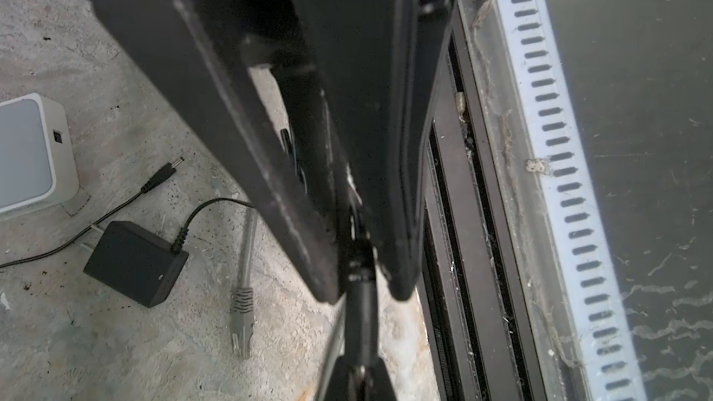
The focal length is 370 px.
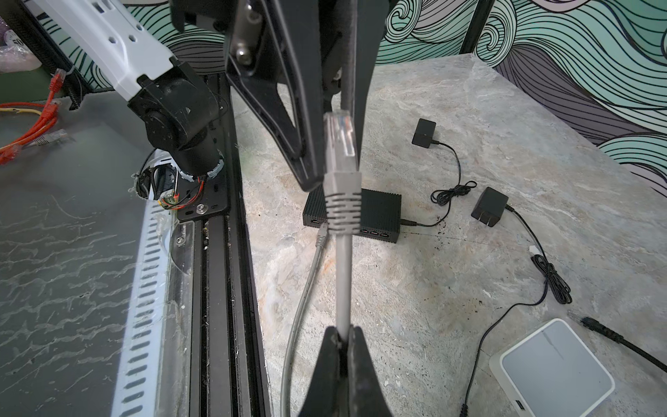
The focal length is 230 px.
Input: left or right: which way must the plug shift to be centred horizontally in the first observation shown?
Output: Right.
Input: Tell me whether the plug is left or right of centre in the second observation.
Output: Right.
